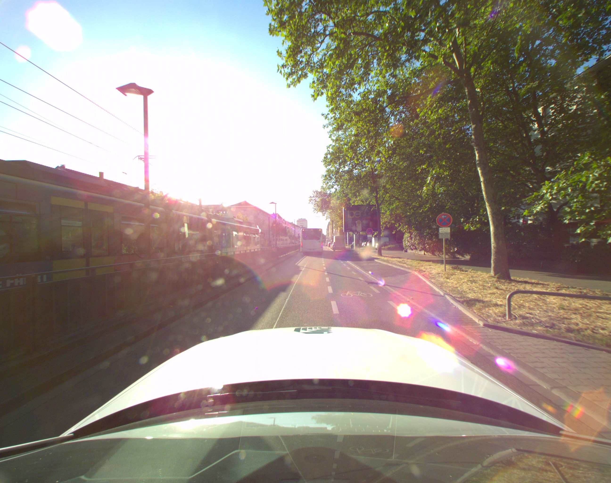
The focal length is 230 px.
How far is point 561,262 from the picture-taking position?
10838 millimetres

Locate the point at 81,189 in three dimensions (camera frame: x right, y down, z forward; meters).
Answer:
(-6.03, -1.33, 6.03)

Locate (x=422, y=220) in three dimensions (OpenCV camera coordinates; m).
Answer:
(8.84, -1.53, 17.87)

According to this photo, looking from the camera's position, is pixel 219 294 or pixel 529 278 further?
pixel 529 278

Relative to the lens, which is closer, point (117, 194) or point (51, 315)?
point (51, 315)

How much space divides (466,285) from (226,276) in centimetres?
800

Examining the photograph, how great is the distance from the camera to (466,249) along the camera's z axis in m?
16.8

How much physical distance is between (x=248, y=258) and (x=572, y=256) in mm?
14662

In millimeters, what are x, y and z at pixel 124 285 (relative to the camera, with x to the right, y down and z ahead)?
(-3232, 789, 3991)

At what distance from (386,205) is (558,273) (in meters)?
17.5

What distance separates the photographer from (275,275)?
34.0ft

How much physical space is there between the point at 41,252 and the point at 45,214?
82 cm

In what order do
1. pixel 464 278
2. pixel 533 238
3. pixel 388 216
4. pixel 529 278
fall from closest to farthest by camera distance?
pixel 464 278 → pixel 529 278 → pixel 533 238 → pixel 388 216

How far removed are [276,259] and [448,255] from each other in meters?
14.2

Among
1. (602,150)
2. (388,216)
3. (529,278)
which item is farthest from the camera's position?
(388,216)

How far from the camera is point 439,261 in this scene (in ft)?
52.8

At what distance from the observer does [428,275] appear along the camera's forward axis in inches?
354

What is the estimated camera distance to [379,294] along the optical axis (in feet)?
21.4

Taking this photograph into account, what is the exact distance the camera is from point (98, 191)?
21.4ft

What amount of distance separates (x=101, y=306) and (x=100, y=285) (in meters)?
0.35

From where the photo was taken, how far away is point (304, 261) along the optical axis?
706 inches

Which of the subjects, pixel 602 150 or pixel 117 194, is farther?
pixel 117 194

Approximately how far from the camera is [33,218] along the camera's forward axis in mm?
4839
